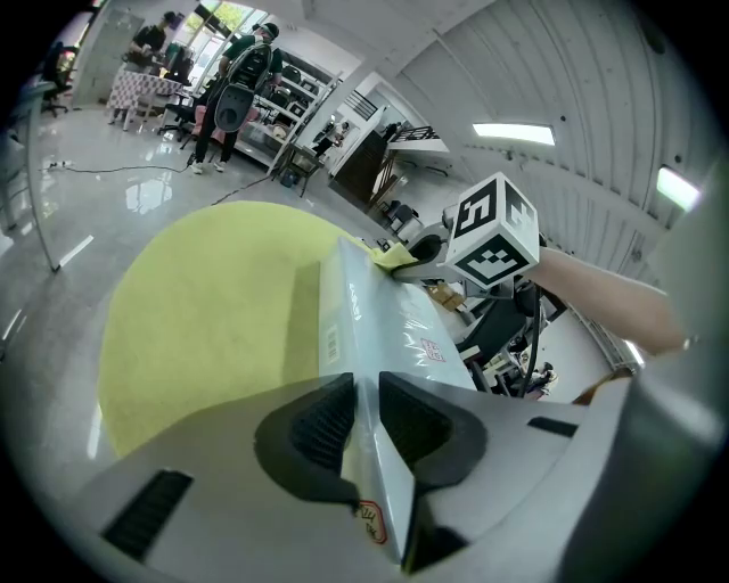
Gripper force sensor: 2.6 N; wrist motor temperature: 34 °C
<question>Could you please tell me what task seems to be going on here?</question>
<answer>Two grippers, at least one of them hand-held, seem to be handling a pale box-like package together.</answer>
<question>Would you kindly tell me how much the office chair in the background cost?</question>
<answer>I'm sorry, but the photo doesn't show what the chair cost, so I can't tell.</answer>
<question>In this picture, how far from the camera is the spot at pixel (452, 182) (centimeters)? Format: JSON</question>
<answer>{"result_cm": 408.9}</answer>
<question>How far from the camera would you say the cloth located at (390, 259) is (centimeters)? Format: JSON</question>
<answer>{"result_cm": 25.6}</answer>
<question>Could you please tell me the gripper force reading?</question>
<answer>The gripper force sensor reads 2.6 N.</answer>
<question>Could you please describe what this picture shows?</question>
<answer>This is a wide fisheye view of a bright indoor workspace with a gripper's jaws at a pale package beside a yellow surface, a cube with black-and-white markers held nearby, and people, shelves and a checkered tablecloth in the background.</answer>
